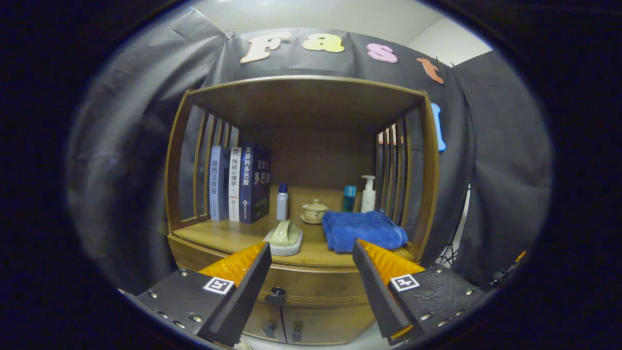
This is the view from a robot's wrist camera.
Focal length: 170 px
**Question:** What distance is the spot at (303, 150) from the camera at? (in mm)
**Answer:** About 610 millimeters

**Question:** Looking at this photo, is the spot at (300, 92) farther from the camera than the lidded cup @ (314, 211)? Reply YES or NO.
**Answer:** NO

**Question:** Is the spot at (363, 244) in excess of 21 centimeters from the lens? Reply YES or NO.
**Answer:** NO

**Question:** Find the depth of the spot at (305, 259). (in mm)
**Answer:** About 265 millimeters

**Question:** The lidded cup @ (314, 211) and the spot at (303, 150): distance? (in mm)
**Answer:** About 263 millimeters

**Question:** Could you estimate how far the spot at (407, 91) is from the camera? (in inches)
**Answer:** About 9.8 inches

